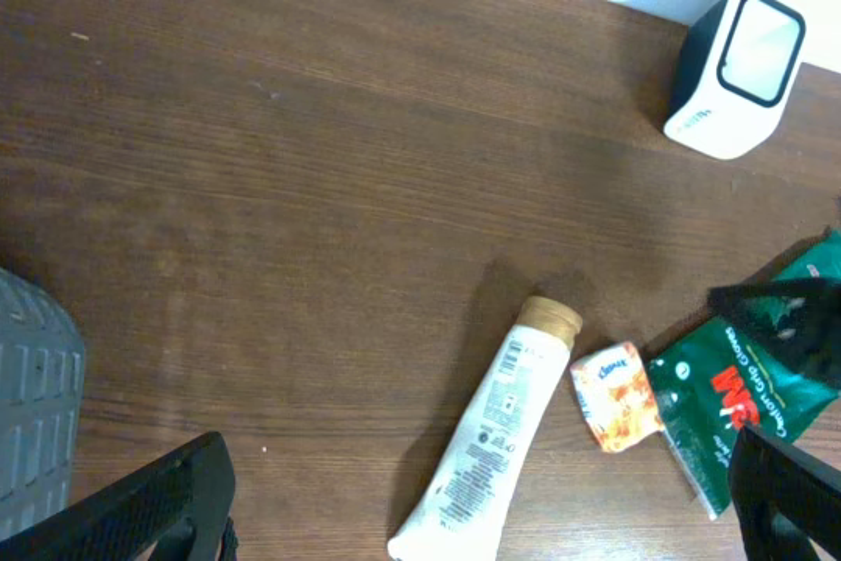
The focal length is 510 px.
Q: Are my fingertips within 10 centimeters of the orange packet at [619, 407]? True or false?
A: false
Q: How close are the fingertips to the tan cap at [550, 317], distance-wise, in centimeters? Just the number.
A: 27.9
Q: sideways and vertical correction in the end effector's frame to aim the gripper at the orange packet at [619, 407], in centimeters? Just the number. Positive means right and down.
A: 10.6, 19.0
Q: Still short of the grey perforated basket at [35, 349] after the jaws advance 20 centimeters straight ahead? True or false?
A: false
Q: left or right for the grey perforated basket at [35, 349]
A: left
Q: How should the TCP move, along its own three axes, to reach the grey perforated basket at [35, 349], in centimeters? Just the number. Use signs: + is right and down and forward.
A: -20.0, 5.4, 11.6
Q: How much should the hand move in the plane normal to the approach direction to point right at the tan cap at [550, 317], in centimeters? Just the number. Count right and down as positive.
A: 4.9, 11.4
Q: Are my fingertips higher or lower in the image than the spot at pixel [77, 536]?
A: higher
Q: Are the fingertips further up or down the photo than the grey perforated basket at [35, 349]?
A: down
